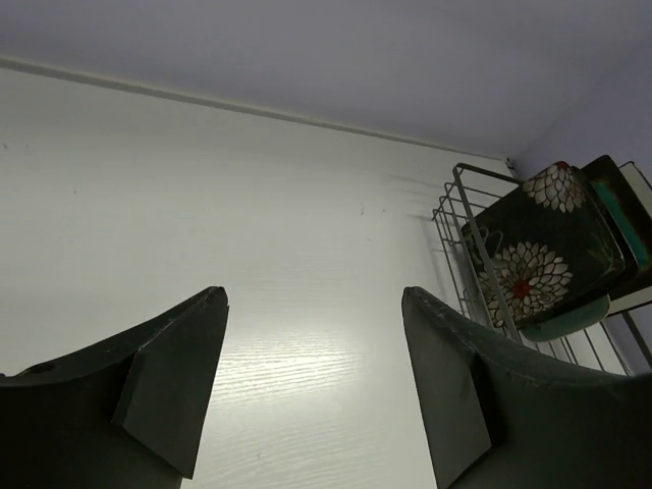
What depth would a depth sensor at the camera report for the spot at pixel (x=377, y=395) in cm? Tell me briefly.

About 46.3 centimeters from the camera.

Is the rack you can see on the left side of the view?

No, it's on the right.

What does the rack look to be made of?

Metal wire, it seems.

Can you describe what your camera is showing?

I see a plain pale surface between two dark gripper fingers, with a rack of dishes, including a dark floral one, off to the right.

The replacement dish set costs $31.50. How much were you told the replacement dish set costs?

$31.50

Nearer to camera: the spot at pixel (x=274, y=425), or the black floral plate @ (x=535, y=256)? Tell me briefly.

The closer one is the spot at pixel (x=274, y=425).

